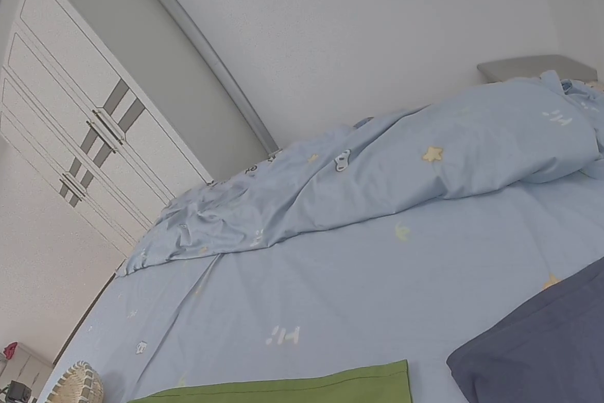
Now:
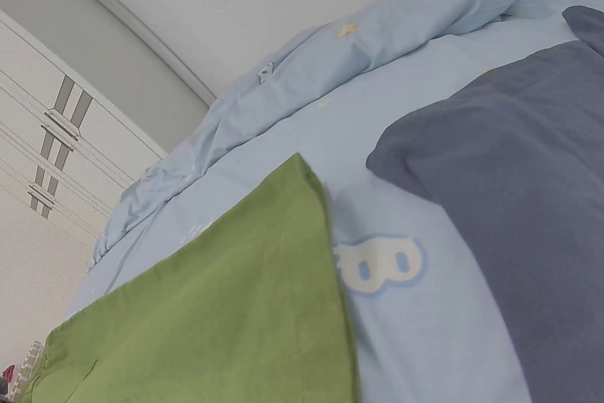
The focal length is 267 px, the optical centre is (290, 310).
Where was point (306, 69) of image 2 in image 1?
[387, 181]
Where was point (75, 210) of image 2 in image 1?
[105, 207]
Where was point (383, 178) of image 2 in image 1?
[456, 382]
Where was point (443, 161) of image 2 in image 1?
[495, 398]
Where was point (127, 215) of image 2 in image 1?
[174, 245]
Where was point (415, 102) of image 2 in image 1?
[485, 291]
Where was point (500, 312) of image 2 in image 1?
out of view
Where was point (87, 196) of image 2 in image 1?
[120, 197]
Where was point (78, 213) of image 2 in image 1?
[107, 210]
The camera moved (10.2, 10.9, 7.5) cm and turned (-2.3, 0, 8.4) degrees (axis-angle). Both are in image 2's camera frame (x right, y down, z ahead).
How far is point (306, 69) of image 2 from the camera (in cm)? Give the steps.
In image 1: (387, 181)
Lens distortion: too large to triangulate
Depth ~ 31.3 cm
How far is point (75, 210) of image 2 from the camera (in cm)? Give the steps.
In image 1: (105, 207)
Lens distortion: too large to triangulate
Depth ~ 155.9 cm
